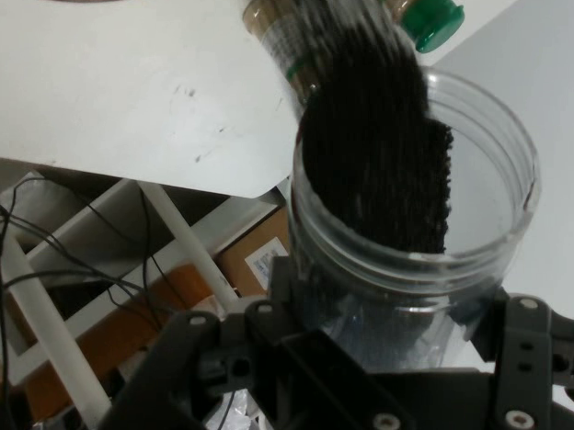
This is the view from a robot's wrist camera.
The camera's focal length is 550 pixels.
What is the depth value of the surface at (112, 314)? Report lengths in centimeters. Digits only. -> 128.9
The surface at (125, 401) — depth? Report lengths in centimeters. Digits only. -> 10.5
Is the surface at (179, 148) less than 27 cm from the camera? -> no
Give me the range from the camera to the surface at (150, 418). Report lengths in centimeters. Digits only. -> 10.0
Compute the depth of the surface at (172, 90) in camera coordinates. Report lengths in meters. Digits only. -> 0.426
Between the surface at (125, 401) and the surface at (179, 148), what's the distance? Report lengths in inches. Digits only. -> 17.0
